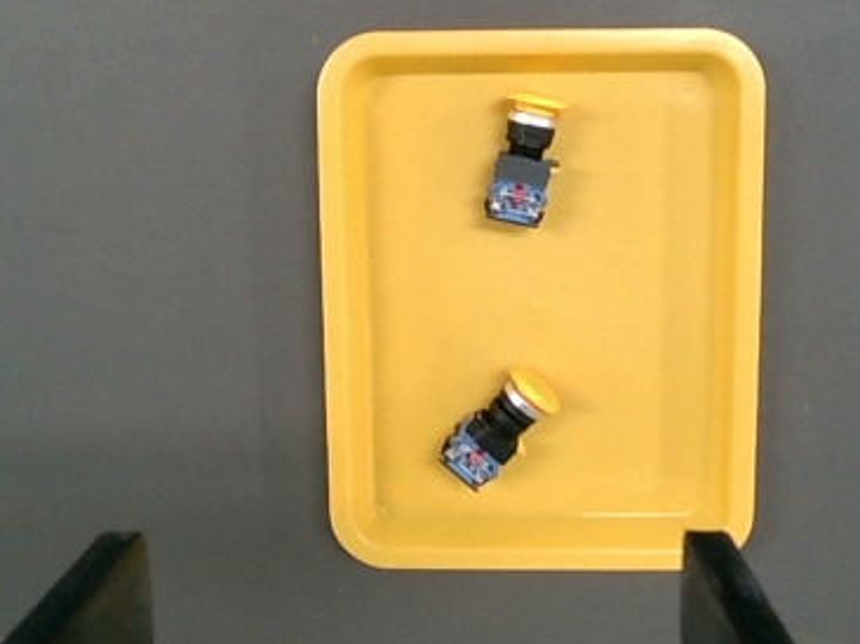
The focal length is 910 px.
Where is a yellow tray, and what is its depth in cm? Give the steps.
Position in the image: (626, 299)
Opposite edges: (540, 31), (540, 567)
Span in the image = 567 - 31 = 536 px
True span: about 33.0 cm
Depth = focal length * true span / span in the image = 910 * 33.0 / 536 = 56.0 cm
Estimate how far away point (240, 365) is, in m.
0.594
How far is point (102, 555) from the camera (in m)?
0.139
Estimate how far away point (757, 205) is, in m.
0.542
